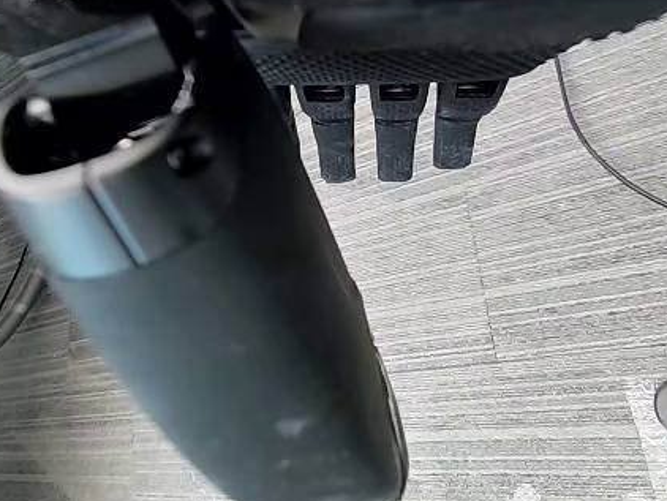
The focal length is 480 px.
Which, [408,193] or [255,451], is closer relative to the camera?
[255,451]

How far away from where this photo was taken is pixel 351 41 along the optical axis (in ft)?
0.226

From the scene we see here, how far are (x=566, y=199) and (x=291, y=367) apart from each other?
602mm

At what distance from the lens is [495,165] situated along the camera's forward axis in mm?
643

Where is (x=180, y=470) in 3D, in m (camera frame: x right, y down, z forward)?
(-0.263, 0.379, 0.879)

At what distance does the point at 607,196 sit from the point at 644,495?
13.21 inches

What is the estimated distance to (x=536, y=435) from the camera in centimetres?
58.6

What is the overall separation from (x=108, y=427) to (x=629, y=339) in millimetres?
933

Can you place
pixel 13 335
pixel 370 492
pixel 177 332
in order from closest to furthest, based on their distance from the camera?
pixel 177 332, pixel 370 492, pixel 13 335

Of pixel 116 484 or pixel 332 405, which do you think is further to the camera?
pixel 116 484

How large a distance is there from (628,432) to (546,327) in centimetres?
13.8

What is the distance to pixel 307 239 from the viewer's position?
0.072m

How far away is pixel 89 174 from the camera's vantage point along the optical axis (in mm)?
53

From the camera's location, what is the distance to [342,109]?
12.9 centimetres

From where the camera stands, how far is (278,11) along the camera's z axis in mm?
59

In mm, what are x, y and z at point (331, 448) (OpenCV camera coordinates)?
(0, 33, 83)

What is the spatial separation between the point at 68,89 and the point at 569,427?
0.638 metres

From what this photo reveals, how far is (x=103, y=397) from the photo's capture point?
1.012 metres

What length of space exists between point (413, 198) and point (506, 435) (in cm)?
34.2

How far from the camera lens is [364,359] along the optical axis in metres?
0.087

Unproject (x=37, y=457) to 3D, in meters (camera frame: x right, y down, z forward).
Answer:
(-0.625, 0.435, 1.087)

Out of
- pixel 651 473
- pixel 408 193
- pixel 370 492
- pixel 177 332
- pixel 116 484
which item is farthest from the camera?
pixel 116 484
